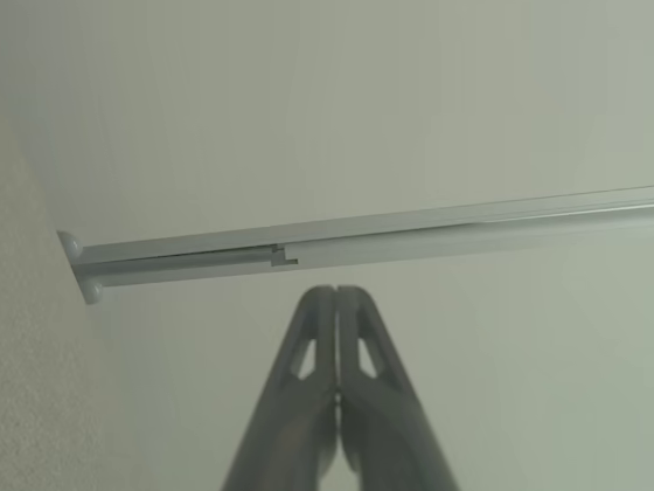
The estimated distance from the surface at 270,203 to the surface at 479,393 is four hundred thirty-two millimetres.
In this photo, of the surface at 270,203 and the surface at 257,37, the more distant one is the surface at 270,203.
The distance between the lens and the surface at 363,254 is six hundred seventy-one millimetres.
